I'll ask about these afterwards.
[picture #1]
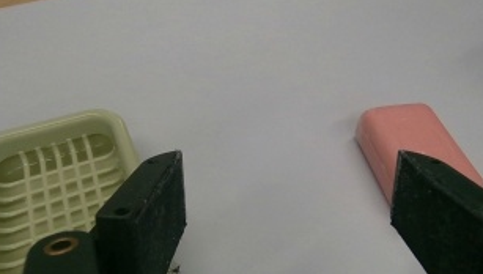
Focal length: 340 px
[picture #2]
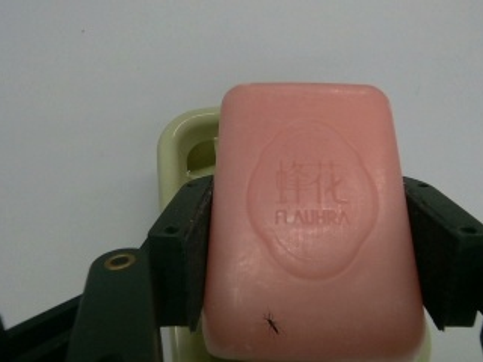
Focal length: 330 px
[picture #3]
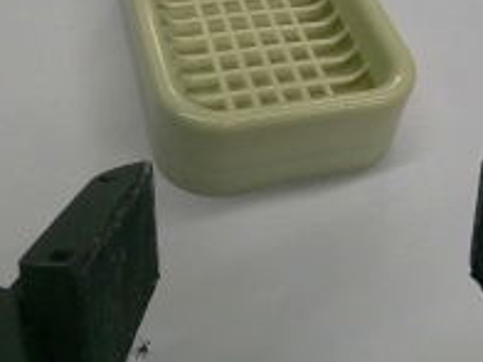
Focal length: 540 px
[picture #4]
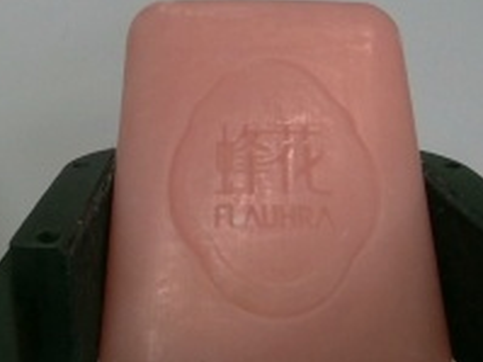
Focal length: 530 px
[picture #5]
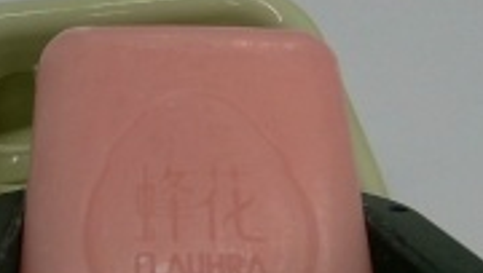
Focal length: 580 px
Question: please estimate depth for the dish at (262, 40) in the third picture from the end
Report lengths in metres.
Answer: The image puts the dish at (262, 40) in the third picture from the end at a depth of 0.20 m.

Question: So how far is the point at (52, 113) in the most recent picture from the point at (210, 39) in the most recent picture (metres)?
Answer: The distance separating the point at (52, 113) in the most recent picture and the point at (210, 39) in the most recent picture is roughly 0.03 m.

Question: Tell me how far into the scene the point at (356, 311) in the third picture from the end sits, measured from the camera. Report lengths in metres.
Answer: Relative to the camera, the point at (356, 311) in the third picture from the end sits at a depth of 0.16 m.

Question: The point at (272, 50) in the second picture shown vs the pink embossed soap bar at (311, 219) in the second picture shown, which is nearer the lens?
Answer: When the point at (272, 50) in the second picture shown and the pink embossed soap bar at (311, 219) in the second picture shown are compared by distance to the camera, the closer is the pink embossed soap bar at (311, 219) in the second picture shown.

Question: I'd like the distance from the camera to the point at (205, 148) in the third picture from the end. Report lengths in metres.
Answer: The point at (205, 148) in the third picture from the end is at a depth of 0.16 m.

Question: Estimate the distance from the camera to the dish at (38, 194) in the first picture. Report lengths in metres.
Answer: Looking through the camera, the dish at (38, 194) in the first picture is about 0.19 m away.

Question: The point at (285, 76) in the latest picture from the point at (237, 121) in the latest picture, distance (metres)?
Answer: The real-world distance between the point at (285, 76) in the latest picture and the point at (237, 121) in the latest picture is approximately 0.01 m.

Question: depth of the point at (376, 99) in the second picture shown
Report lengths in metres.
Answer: The scene depth at the point at (376, 99) in the second picture shown is 0.09 m.

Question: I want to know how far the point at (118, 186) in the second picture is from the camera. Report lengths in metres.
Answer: The scene depth at the point at (118, 186) in the second picture is 0.17 m.

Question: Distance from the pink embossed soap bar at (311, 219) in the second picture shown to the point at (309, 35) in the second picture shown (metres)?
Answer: The real-world distance between the point at (309, 35) in the second picture shown and the pink embossed soap bar at (311, 219) in the second picture shown is approximately 0.17 m.

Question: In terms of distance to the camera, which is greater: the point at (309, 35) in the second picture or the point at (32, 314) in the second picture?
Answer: Comparing how far the point at (309, 35) in the second picture and the point at (32, 314) in the second picture are from the camera, the farther is the point at (309, 35) in the second picture.

